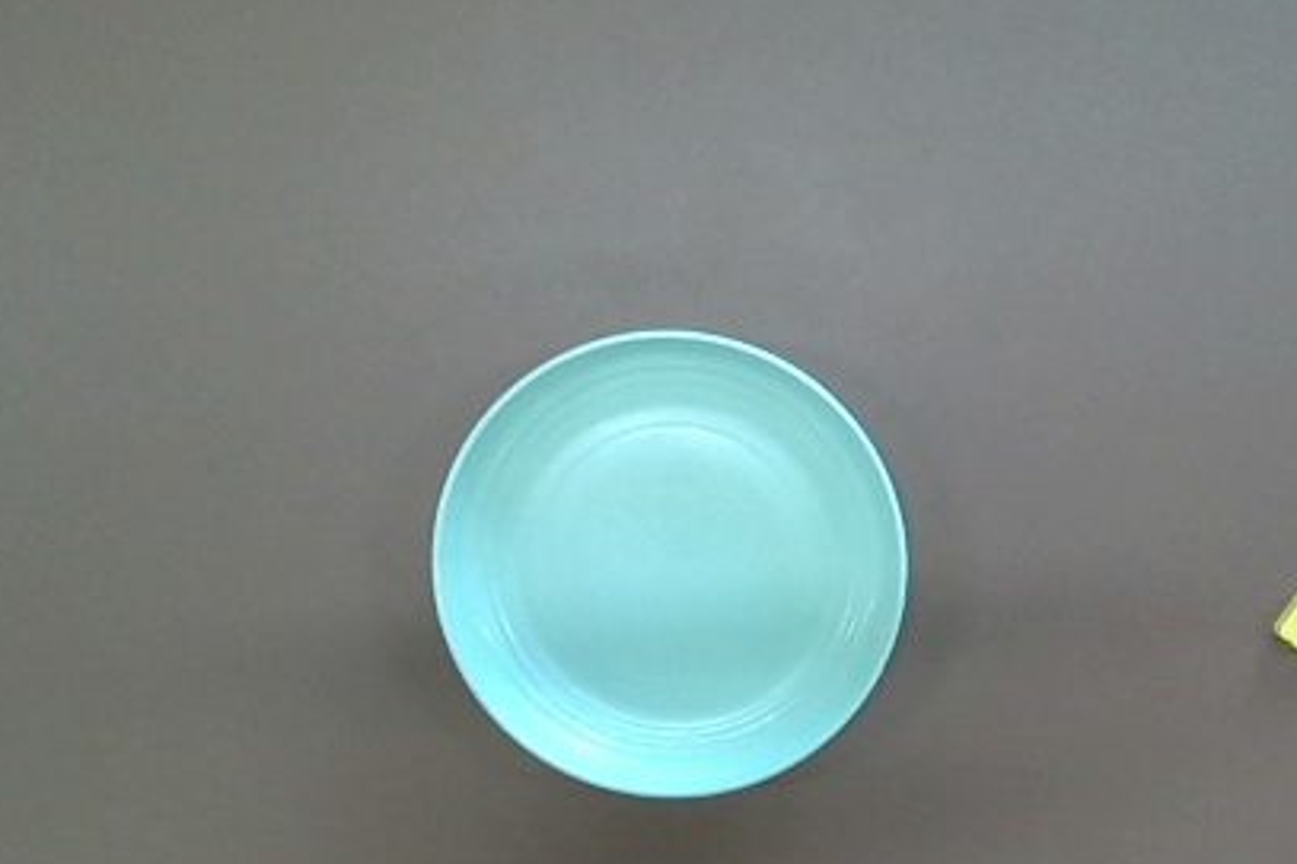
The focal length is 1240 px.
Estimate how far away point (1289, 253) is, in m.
0.53
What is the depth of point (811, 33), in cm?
50.6
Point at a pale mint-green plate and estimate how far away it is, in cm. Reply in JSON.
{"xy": [670, 534], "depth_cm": 53.3}
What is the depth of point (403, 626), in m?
0.54
